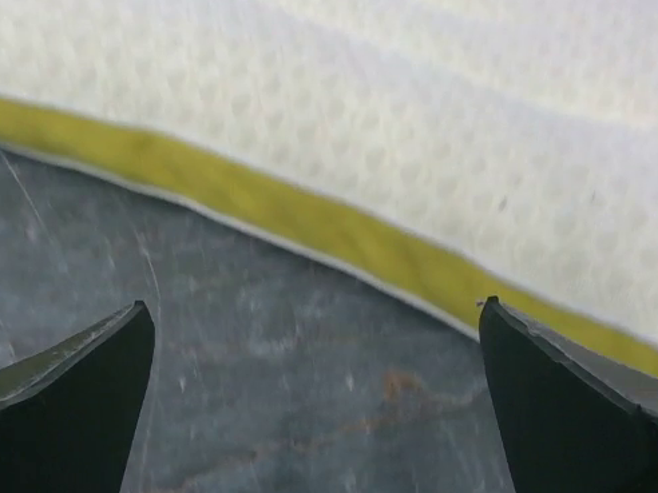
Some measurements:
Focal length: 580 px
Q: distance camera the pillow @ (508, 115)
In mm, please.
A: 253 millimeters
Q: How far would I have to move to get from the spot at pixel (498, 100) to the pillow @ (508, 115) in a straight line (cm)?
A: 1.4 centimeters
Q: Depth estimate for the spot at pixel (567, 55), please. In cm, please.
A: 28.6 centimeters
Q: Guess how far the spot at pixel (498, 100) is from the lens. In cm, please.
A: 26.3 centimeters
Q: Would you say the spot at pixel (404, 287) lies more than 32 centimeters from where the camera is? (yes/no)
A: No
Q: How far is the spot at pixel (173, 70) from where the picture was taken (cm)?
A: 24.7 centimeters
